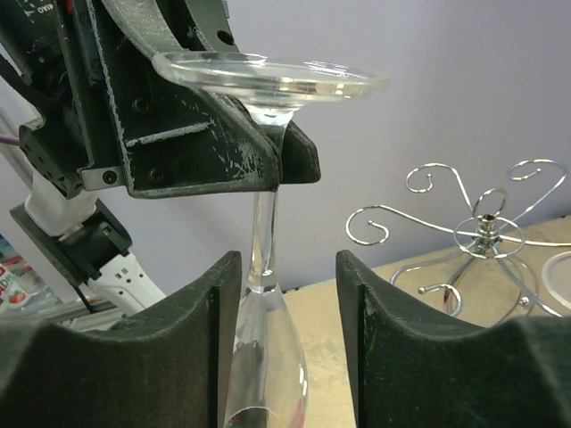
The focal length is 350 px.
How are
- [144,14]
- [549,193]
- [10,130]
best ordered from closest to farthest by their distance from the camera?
[144,14]
[10,130]
[549,193]

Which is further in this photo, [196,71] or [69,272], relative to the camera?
[69,272]

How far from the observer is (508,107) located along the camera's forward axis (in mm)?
649

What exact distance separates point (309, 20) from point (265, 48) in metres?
0.083

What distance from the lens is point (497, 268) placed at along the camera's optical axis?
67.4 cm

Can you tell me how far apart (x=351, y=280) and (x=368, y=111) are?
1.913 ft

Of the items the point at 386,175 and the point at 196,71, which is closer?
the point at 196,71

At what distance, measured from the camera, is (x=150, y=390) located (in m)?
0.059

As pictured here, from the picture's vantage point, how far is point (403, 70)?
0.604 meters

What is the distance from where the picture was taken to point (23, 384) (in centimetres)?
3.3

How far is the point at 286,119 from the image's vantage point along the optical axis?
10.7 centimetres

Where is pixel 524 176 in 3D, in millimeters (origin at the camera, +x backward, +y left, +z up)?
(-724, -486, 87)

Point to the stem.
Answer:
(261, 236)

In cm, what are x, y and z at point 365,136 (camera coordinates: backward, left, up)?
(-66.2, -14.0, 15.5)

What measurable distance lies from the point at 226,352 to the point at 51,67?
0.201m

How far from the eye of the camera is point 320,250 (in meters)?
0.790

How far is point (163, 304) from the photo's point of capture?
88 millimetres

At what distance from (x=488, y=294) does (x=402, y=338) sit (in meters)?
0.675
